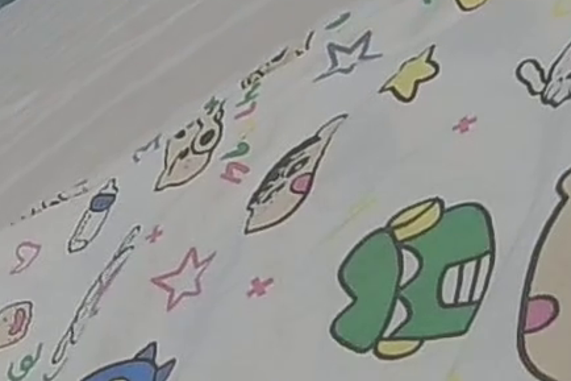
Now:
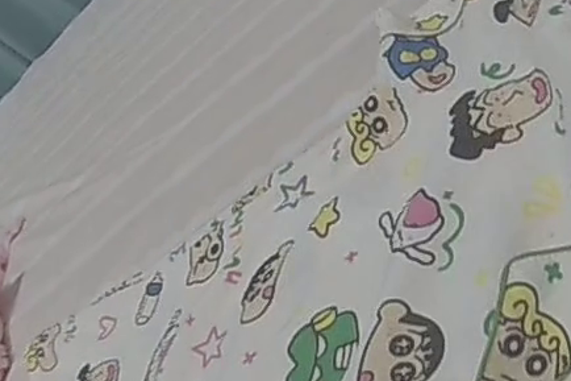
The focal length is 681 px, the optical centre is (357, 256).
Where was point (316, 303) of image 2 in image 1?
[398, 196]
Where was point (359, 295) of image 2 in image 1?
[493, 177]
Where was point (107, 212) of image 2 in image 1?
[54, 126]
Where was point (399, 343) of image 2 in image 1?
out of view
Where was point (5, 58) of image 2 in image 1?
out of view
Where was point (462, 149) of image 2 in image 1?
out of view
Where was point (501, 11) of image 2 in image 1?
out of view
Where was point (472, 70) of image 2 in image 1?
out of view
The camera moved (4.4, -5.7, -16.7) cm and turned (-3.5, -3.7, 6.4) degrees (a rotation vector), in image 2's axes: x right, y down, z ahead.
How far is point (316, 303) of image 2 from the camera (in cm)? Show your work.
Same point in image 1: (398, 196)
Lens distortion: small
Corrected for the turn = (398, 196) rotated by (3.5, 3.7, -6.4) degrees = (433, 147)
Parallax in y = 147 - 303 = -156 px
Pixels from centre = 147 - 256 = -109 px
Depth = (focal length × move down - pixels from centre × move ahead) / parallax = (681 × (-5.7) - (-109) × (-16.7)) / (-156) = (-3881.7 - 1820.3) / (-156) = -5702 / (-156) = 36.6 cm
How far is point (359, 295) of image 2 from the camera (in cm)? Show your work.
Same point in image 1: (493, 177)
Lens distortion: small
Corrected for the turn = (493, 177) rotated by (3.5, 3.7, -6.4) degrees = (529, 115)
Parallax in y = 115 - 295 = -180 px
Pixels from centre = 115 - 256 = -141 px
Depth = (focal length × move down - pixels from centre × move ahead) / parallax = (681 × (-5.7) - (-141) × (-16.7)) / (-180) = (-3881.7 - 2354.7) / (-180) = -6236.4 / (-180) = 34.6 cm
